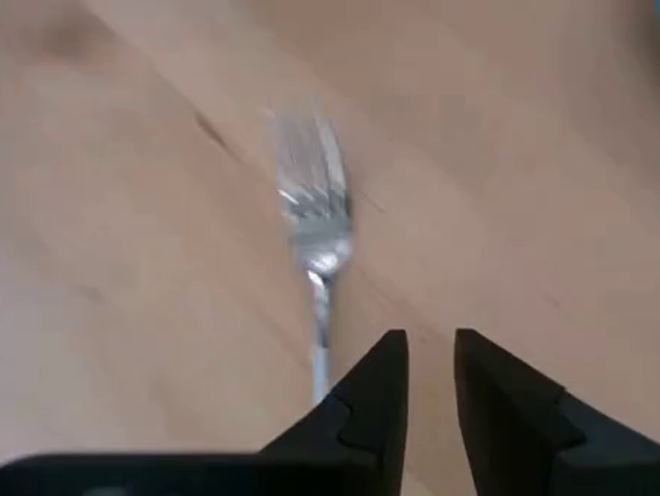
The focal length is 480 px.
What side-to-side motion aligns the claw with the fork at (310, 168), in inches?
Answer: Roughly 1.8 inches to the left for the fork at (310, 168).
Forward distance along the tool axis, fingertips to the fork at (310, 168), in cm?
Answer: Looks like 11.1 centimetres.
